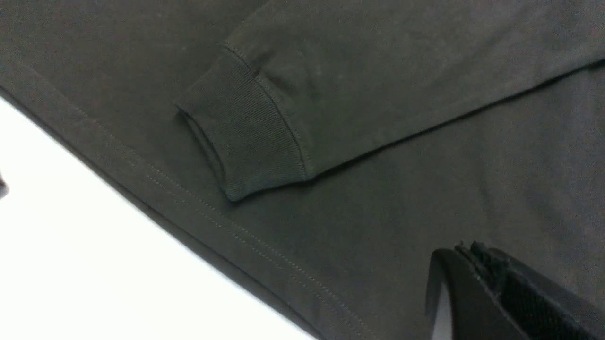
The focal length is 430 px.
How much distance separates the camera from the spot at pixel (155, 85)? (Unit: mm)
I'd estimate 292 millimetres.
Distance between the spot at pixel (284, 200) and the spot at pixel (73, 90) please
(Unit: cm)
16.4 centimetres
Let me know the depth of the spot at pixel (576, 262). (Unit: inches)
Its depth is about 10.5 inches.
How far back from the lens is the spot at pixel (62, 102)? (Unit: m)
It's roughly 0.293 metres from the lens.
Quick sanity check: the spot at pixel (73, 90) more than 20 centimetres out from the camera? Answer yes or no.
Yes.
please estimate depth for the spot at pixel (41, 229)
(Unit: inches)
That's 11.1 inches.
